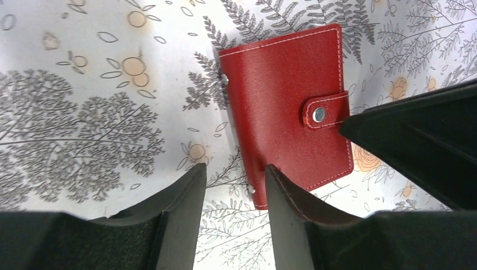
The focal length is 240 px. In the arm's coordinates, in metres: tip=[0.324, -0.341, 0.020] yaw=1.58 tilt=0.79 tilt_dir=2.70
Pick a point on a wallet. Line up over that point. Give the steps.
Wallet: at (282, 70)
Going straight down, the gripper lands at: (229, 163)
Gap right in the image ≈ 0.026 m
Gap up in the image ≈ 0.059 m
Image right, in the arm's axes = (cos(yaw), sin(yaw)) = (cos(1.58), sin(1.58)) = (-0.009, 1.000)
Image up, in the arm's axes = (-sin(yaw), cos(yaw)) = (-1.000, -0.009)
Move = gap right × image right + gap up × image up = 0.026 × (-0.009, 1.000) + 0.059 × (-1.000, -0.009) = (-0.059, 0.025) m
Goal = tip + move = (0.324, -0.341) + (-0.059, 0.025) = (0.265, -0.316) m
Length of the move = √((-0.059)² + 0.025²) = 0.064 m
Lined up already (within 0.02 m)? 0.064 ≥ 0.02, so no
